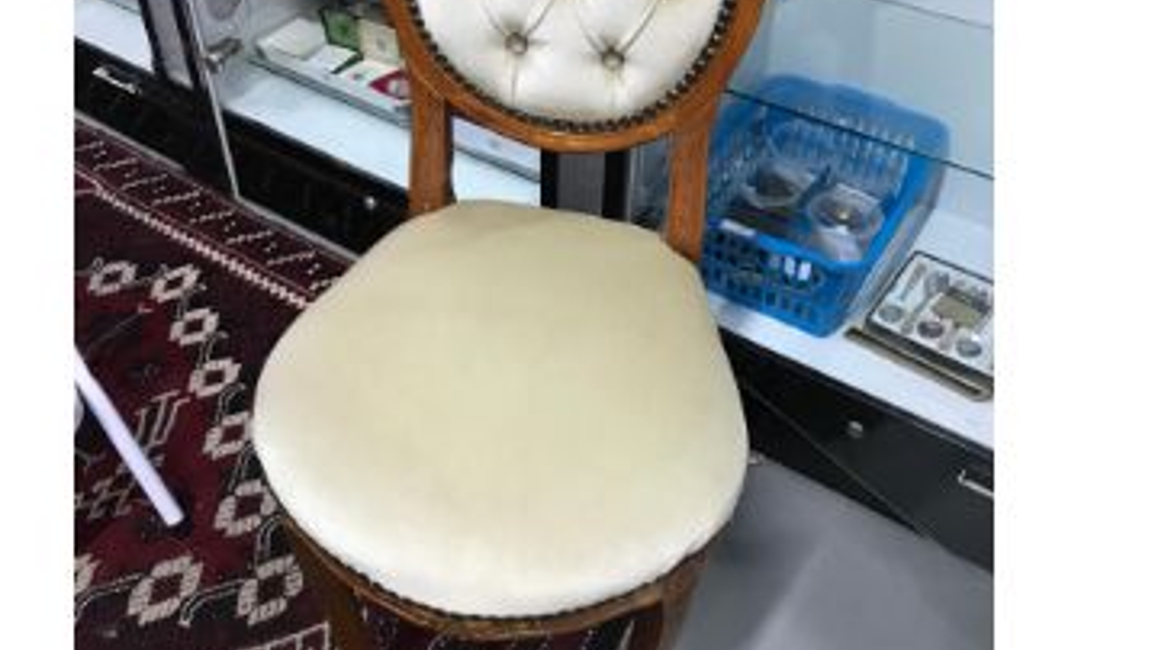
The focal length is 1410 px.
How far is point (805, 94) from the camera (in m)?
1.64
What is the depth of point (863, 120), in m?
1.65
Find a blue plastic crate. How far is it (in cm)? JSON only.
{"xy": [838, 156], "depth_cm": 168.6}
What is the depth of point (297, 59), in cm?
201.0
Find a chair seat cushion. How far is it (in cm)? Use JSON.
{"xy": [506, 410], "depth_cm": 115.3}
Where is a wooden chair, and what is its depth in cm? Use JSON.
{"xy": [526, 313], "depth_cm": 123.9}
